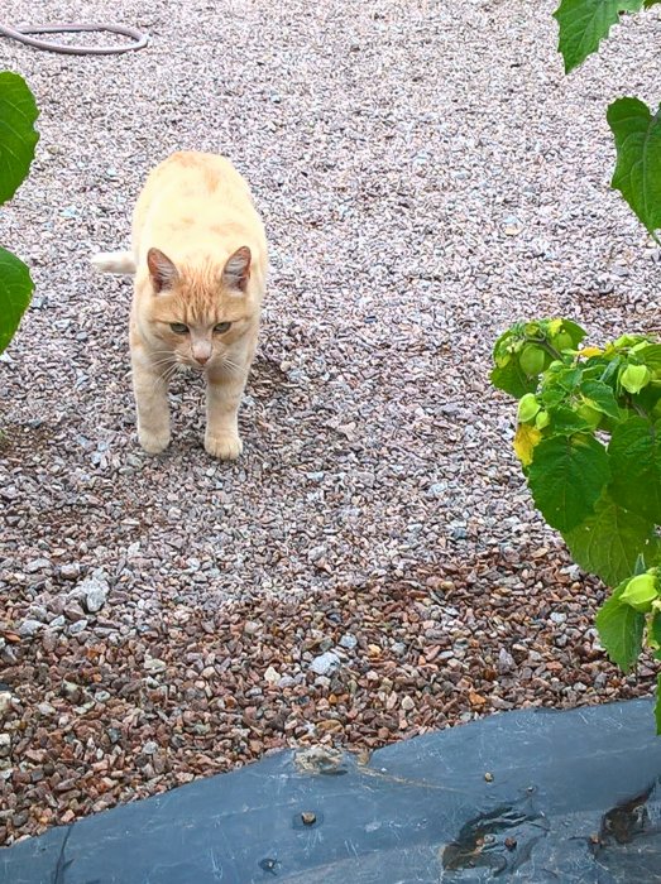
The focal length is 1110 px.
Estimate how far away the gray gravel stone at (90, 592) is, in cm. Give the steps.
Endpoints: (75, 597), (105, 574)
Physical span: about 9.5 cm
Span in pixels = sqrt((105 - 75)^2 + (597 - 574)^2) = 38 px
Depth = focal length * physical span / span in pixels = 1110 * 9.5 / 38 = 277.5 cm
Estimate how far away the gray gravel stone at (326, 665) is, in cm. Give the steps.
Endpoints: (309, 664), (340, 664)
Physical span: about 7.2 cm
Span in pixels = 340 - 309 = 31 px
Depth = focal length * physical span / span in pixels = 1110 * 7.2 / 31 = 257.8 cm
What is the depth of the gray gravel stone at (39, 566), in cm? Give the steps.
Endpoints: (24, 570), (50, 561)
Physical span: about 7.1 cm
Span in pixels = sqrt((50 - 24)^2 + (570 - 561)^2) = 28 px
Depth = focal length * physical span / span in pixels = 1110 * 7.1 / 28 = 281.5 cm
